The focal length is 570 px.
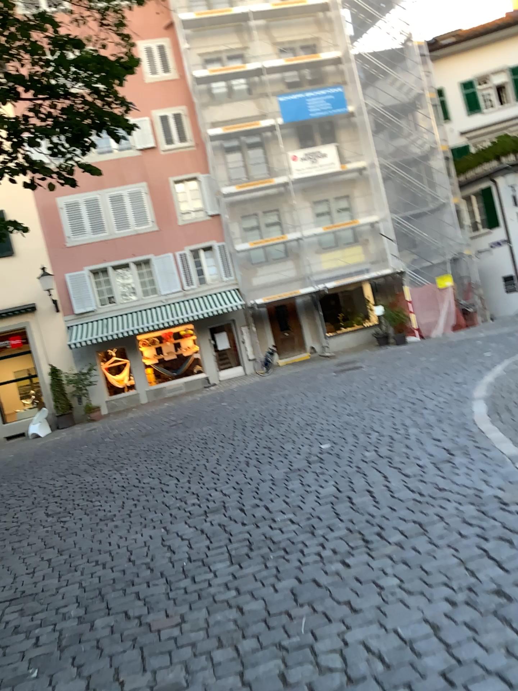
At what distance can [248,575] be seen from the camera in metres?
3.44

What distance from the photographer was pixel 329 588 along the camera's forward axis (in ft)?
9.94

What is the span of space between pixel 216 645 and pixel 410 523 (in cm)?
154

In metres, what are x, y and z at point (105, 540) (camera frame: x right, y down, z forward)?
(-1.24, 1.64, 4.67)

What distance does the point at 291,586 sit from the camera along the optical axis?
3.16m

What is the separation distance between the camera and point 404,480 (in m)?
4.59

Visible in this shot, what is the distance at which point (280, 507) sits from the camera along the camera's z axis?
4.59 meters

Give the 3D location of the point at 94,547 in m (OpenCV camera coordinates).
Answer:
(-1.28, 1.65, 4.52)

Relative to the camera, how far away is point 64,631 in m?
3.13

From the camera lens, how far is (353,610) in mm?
2756

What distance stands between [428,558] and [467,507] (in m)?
0.78

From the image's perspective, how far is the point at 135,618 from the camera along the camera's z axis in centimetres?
316

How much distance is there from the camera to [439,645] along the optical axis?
2.33 metres

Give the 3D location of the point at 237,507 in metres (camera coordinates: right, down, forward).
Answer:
(-0.17, 1.43, 4.86)
